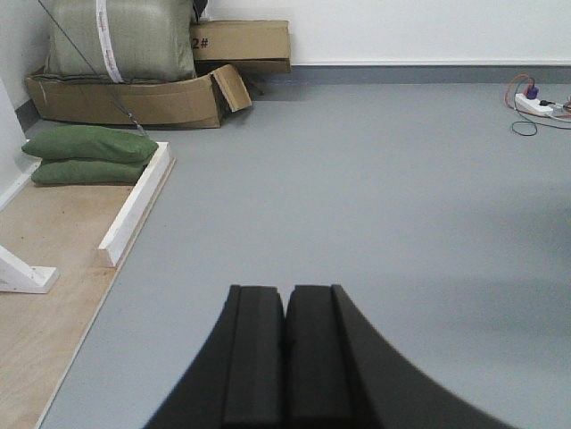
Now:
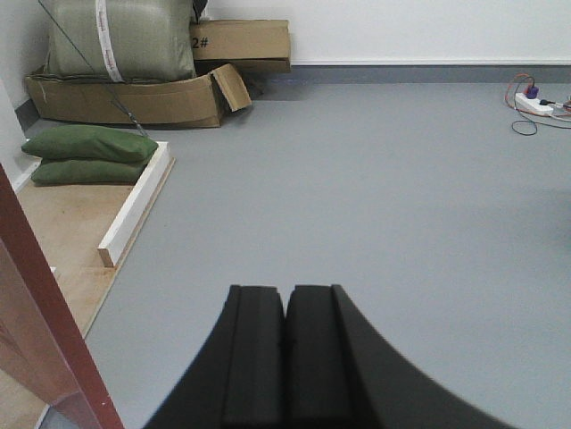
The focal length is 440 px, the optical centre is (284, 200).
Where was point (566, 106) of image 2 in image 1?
[565, 107]
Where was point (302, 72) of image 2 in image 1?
[303, 73]
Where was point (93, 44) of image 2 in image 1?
[93, 44]
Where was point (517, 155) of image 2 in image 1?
[517, 156]
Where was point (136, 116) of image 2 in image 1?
[136, 117]
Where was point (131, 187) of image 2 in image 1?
[131, 187]
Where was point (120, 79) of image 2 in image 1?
[121, 79]
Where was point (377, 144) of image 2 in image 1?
[377, 144]
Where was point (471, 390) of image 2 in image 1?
[471, 390]
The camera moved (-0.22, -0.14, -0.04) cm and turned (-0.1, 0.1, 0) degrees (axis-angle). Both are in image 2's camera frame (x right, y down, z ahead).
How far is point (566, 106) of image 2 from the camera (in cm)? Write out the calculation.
In image 1: (565, 107)
Lens distortion: small
With the camera's turn undone = (565, 107) rotated by (0.1, -0.1, 0) degrees = (564, 106)
Parallax in x = 564 - 566 = -2 px, too small to triangulate
Estimated depth: about 225.8 cm
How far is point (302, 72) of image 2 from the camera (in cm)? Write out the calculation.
In image 1: (303, 73)
Lens distortion: small
With the camera's turn undone = (303, 73) rotated by (0.1, -0.1, 0) degrees = (302, 72)
Parallax in x = 302 - 302 = 0 px, too small to triangulate
Estimated depth: about 260.6 cm
